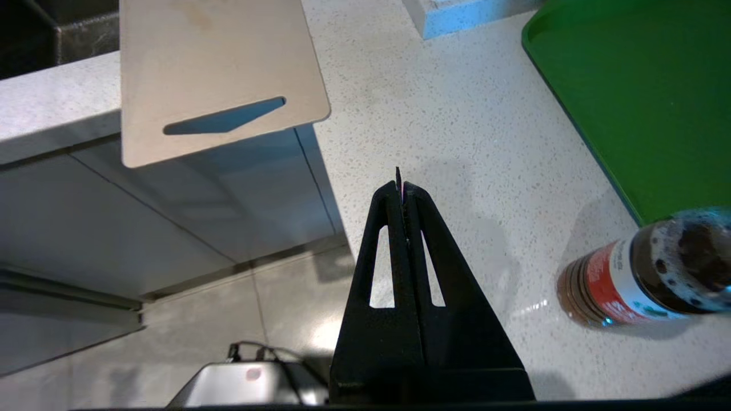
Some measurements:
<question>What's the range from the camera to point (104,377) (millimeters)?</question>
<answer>1121 millimeters</answer>
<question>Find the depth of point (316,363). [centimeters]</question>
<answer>110.6 centimeters</answer>
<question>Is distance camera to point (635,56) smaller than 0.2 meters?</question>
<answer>no</answer>
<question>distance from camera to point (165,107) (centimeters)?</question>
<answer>45.9 centimeters</answer>
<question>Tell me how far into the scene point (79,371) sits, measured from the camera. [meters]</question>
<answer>1.130 meters</answer>
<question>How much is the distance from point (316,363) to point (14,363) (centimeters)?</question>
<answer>90.2 centimeters</answer>
